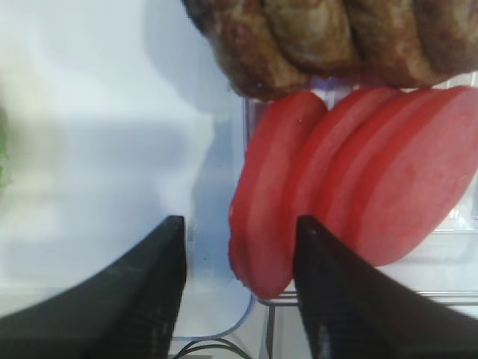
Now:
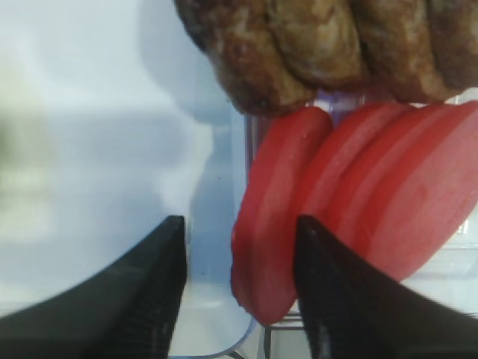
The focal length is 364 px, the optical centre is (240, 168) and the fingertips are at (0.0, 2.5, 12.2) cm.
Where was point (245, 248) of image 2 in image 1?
[242, 222]
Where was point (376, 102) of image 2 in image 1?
[367, 88]
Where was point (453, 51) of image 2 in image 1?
[438, 35]
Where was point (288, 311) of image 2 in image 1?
[285, 288]
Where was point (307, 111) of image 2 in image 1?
[301, 95]
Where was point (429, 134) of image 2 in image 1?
[417, 116]
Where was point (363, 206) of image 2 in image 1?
[354, 186]
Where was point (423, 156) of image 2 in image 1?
[410, 137]
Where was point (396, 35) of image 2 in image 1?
[383, 20]
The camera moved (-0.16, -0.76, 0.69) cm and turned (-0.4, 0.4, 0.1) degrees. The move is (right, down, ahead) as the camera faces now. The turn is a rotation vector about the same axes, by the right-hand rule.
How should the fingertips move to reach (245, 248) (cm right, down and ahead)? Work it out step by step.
Match in image 1: (242, 222)
Lens distortion: small
With the camera's turn undone = (242, 222) rotated by (0.4, -0.4, -0.1) degrees = (240, 219)
Shift in y = 219 - 248 = -29 px
Pixels from centre = 219 - 168 = 51 px
Depth = (focal length * move down - pixels from centre * move ahead) / shift = (364 * (-0.76) - 51 * 0.69) / (-29) = (-276.64 - 35.19) / (-29) = -311.83 / (-29) = 10.8 cm
Right of the camera = (x - centre x) * depth / focal length = (245 - 240) * 10.8 / 364 = 0.1 cm
Down from the camera = (y - centre y) * depth / focal length = (248 - 168) * 10.8 / 364 = 2.4 cm
Offset = (right, down, depth) - fingertips = (0.1, 2.4, 10.8) - (0.0, 2.5, 12.2) = (0.1, -0.1, -1.4) cm
Would closing now pinch that exact spot? yes
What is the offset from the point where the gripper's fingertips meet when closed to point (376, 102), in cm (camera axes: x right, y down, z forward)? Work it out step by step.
Match in image 1: (367, 88)
Lens distortion: small
With the camera's turn undone = (367, 88) rotated by (0.4, -0.4, -0.1) degrees = (364, 85)
Shift in y = 85 - 102 = -17 px
Pixels from centre = 85 - 168 = -83 px
Depth = (focal length * move down - pixels from centre * move ahead) / shift = (364 * (-0.76) - (-83) * 0.69) / (-17) = (-276.64 - (-57.27)) / (-17) = -219.37 / (-17) = 12.9 cm
Right of the camera = (x - centre x) * depth / focal length = (376 - 240) * 12.9 / 364 = 4.8 cm
Down from the camera = (y - centre y) * depth / focal length = (102 - 168) * 12.9 / 364 = -2.3 cm
Offset = (right, down, depth) - fingertips = (4.8, -2.3, 12.9) - (0.0, 2.5, 12.2) = (4.8, -4.8, 0.7) cm
Would closing now pinch that exact spot? no
